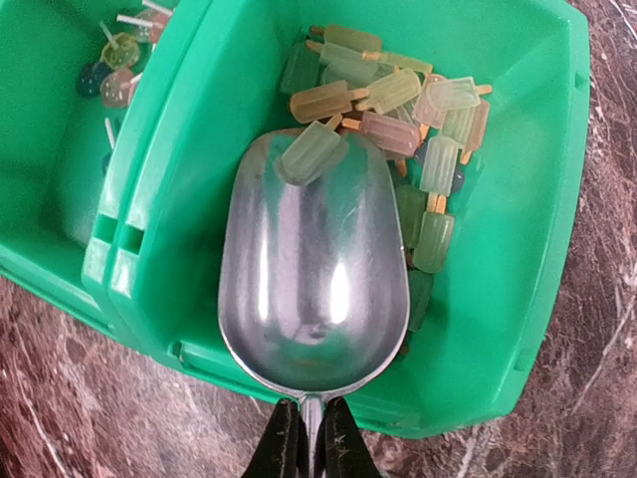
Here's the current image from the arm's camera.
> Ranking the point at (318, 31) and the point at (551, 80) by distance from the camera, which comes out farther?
My answer is the point at (318, 31).
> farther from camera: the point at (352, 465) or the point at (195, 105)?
The point at (195, 105) is more distant.
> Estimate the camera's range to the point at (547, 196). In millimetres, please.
I'd say 87 mm.
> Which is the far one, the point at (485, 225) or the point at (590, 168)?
My answer is the point at (590, 168).
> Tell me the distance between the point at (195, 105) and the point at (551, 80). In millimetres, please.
Just about 117 mm.
